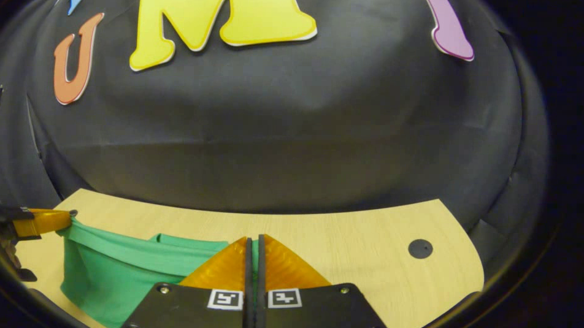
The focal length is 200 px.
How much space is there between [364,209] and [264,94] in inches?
12.73

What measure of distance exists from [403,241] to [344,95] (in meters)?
0.297

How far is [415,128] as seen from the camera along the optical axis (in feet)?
0.970

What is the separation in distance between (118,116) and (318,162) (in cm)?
42.0

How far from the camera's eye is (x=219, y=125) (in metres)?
0.296

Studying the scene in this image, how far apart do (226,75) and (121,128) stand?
0.896 feet

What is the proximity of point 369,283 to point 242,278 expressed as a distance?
24.1cm

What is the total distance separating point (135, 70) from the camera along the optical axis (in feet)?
0.810

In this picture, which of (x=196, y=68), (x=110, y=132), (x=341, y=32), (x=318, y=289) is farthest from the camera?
(x=110, y=132)

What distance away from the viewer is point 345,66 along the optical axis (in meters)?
0.252

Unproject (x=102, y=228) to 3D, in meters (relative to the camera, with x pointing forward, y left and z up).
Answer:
(0.276, 0.429, -0.187)

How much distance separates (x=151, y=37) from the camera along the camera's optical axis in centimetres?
22.0

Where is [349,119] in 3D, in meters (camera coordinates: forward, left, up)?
(0.291, -0.091, 0.076)

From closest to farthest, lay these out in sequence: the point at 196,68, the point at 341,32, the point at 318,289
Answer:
the point at 318,289, the point at 341,32, the point at 196,68

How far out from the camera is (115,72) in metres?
0.241

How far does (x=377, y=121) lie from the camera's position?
11.49 inches

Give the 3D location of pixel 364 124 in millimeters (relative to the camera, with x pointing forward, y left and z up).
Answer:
(295, -118, 68)

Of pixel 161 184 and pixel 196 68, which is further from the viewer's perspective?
pixel 161 184

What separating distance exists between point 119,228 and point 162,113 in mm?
315

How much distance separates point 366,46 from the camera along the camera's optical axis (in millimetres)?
235

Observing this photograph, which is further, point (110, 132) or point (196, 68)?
point (110, 132)

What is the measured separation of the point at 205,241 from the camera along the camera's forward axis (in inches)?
12.03
